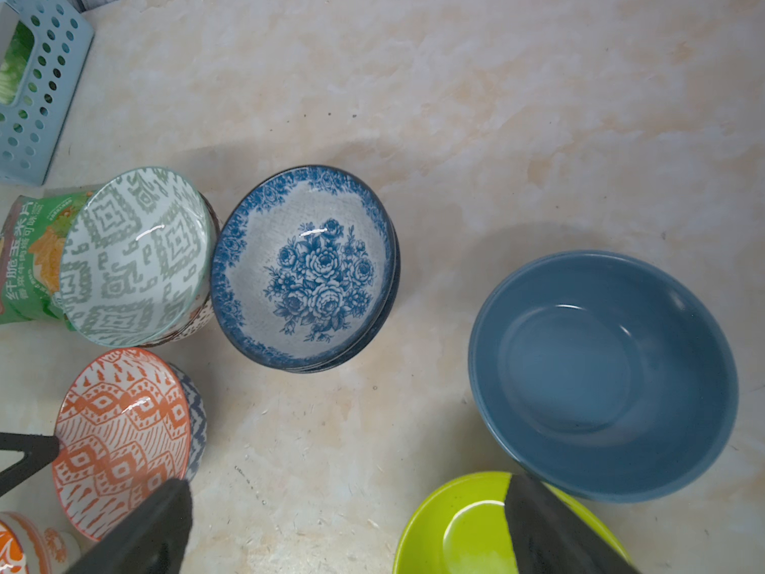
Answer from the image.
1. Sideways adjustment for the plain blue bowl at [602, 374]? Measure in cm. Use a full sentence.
To line the gripper up with the plain blue bowl at [602, 374], it needs to move 15cm right.
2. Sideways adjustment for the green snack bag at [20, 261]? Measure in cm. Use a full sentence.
To line the gripper up with the green snack bag at [20, 261], it needs to move 29cm left.
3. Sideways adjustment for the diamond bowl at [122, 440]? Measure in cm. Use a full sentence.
To line the gripper up with the diamond bowl at [122, 440], it needs to move 16cm left.
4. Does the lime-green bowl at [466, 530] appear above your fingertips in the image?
No.
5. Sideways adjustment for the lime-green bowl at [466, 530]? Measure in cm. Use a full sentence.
To line the gripper up with the lime-green bowl at [466, 530], it needs to move 7cm right.
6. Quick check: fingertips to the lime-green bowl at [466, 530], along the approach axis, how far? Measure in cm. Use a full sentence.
The along-axis distance from the fingertips to the lime-green bowl at [466, 530] works out to 6cm.
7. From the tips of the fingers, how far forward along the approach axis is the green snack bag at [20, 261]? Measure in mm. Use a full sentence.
Looking down the gripper's axis, the fingertips are behind the green snack bag at [20, 261] by 211mm.
